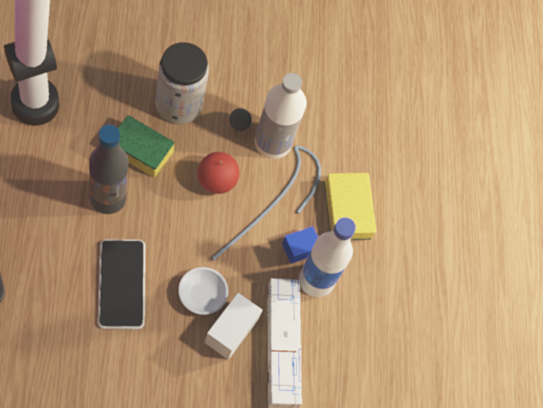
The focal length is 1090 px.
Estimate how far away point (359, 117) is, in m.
1.925
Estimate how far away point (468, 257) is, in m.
1.846
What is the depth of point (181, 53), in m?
1.757
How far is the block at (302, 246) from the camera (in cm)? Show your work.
True size ≈ 4.8 cm
Opposite edges: (297, 231), (306, 259)
Size in pixels = √((306 - 297)² + (259 - 231)²) = 29 px
Depth = focal length · true size / size in pixels = 1090 · 4.8 / 29 = 180.4 cm
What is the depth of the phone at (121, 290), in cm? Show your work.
True size ≈ 14.7 cm
Opposite edges: (121, 240), (121, 328)
Size in pixels = 328 - 240 = 88 px
Depth = focal length · true size / size in pixels = 1090 · 14.7 / 88 = 182.1 cm
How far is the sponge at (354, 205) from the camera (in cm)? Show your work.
True size ≈ 7.5 cm
Opposite edges: (328, 209), (371, 203)
Size in pixels = √((371 - 328)² + (209 - 203)²) = 43 px
Depth = focal length · true size / size in pixels = 1090 · 7.5 / 43 = 190.1 cm
